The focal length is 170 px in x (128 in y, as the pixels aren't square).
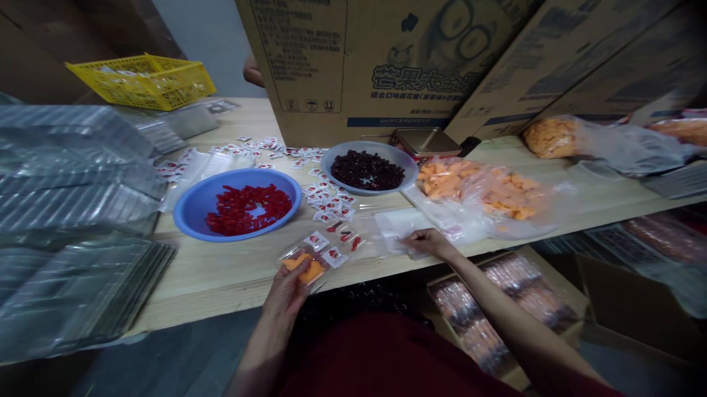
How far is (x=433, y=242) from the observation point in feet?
1.30

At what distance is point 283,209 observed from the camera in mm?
492

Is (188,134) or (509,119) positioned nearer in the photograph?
(188,134)

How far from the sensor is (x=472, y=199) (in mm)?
489

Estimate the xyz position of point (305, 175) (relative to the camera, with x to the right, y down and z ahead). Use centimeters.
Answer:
(-18.1, -9.9, 60.4)

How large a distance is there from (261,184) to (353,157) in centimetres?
31.6

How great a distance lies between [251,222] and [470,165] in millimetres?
776

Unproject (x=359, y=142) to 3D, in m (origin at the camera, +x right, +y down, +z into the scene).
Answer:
(0.008, -0.269, 0.645)

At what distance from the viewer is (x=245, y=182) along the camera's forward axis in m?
0.49

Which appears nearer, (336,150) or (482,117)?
(336,150)

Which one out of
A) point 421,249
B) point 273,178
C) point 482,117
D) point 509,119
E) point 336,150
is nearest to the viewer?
point 421,249

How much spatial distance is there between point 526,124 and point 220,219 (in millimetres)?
1437

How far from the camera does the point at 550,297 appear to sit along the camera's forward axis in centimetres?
61.9

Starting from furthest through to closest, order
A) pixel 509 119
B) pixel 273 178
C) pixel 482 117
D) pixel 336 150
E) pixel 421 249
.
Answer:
pixel 509 119 → pixel 482 117 → pixel 336 150 → pixel 273 178 → pixel 421 249

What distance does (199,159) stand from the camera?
55.8cm

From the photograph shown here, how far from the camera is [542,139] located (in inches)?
33.18

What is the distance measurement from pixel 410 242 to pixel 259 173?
1.531 ft

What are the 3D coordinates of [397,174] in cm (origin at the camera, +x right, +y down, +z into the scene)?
(14.0, -10.4, 60.9)

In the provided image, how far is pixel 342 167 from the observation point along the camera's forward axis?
578 mm

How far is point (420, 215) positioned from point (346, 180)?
277 millimetres

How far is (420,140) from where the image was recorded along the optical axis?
0.76 metres

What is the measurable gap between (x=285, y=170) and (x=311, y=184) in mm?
129

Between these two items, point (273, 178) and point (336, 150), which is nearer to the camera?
point (273, 178)
